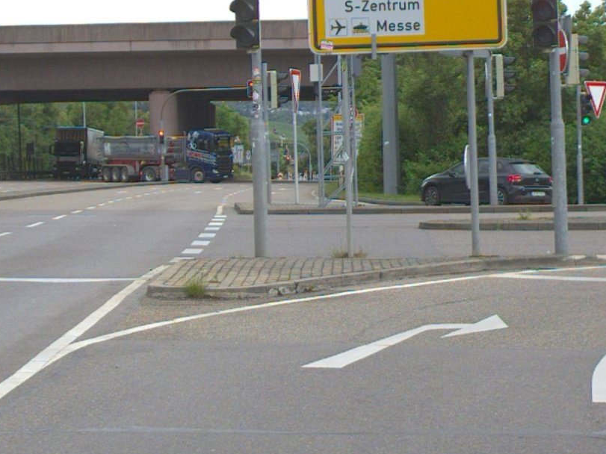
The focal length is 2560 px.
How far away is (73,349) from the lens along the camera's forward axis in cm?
1732

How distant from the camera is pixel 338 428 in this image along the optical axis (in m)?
12.6

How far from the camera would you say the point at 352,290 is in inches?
944

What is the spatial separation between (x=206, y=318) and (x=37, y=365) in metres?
4.65

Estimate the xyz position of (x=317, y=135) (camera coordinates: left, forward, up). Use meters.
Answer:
(-0.36, 62.05, 2.20)

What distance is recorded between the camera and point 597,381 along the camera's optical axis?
50.3ft

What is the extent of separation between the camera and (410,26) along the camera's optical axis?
2929cm

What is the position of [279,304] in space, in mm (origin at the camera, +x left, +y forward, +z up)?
(201, 22254, -667)

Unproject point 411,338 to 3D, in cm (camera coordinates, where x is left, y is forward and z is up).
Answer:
(-77, 1836, -79)

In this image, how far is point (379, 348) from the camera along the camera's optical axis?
1768 cm

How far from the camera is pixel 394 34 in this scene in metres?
29.3

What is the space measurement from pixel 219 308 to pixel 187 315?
0.96 m

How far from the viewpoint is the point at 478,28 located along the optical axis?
2923 cm

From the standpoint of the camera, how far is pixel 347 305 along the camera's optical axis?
2247 cm
